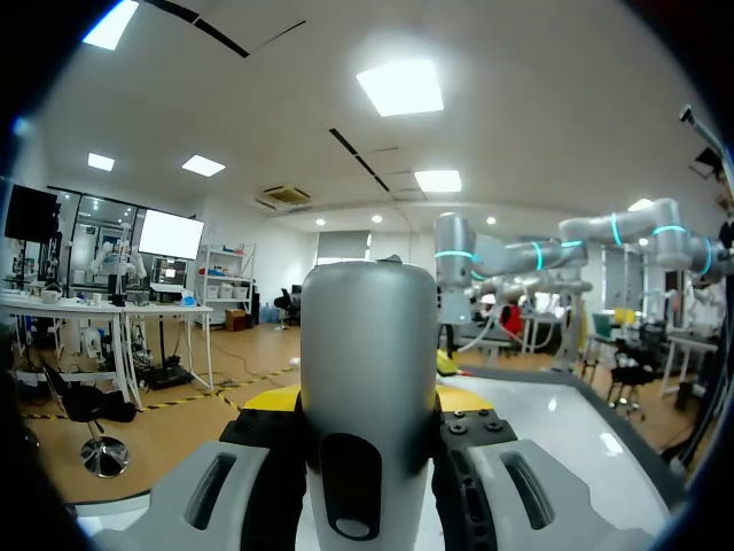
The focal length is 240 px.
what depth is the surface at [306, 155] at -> 2.71 m
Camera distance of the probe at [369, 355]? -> 0.07 m
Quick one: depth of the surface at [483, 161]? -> 2.46 m
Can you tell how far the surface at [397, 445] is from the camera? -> 0.07 m
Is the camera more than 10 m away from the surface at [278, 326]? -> no
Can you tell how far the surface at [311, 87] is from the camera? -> 1.52 m
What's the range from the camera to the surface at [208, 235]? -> 3.92 m
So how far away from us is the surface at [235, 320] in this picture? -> 3.96 m
